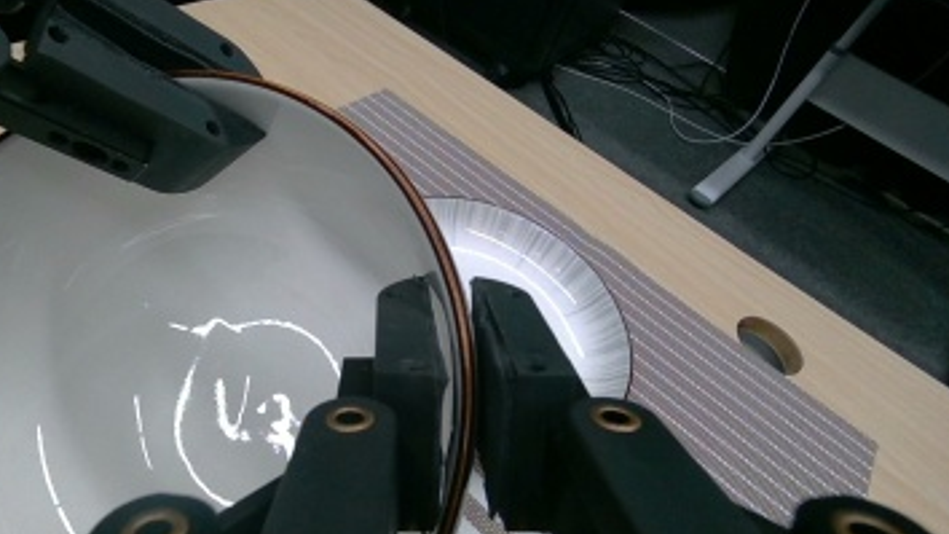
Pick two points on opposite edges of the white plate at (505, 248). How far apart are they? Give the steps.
Real size ≈ 15.5 cm
Edges: (434, 199), (628, 360)
Size in pixels = √((628 - 434)² + (360 - 199)²) = 252 px
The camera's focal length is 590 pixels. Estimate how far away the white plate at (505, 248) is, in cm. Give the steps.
Distance = focal length × real size / size in pixels = 590 × 15.5 / 252 = 36.3 cm
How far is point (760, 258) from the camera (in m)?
1.59
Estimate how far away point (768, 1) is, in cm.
178.9
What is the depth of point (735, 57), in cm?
195.5
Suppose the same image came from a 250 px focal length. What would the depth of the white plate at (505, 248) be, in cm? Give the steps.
Distance = focal length × real size / size in pixels = 250 × 15.5 / 252 = 15.4 cm
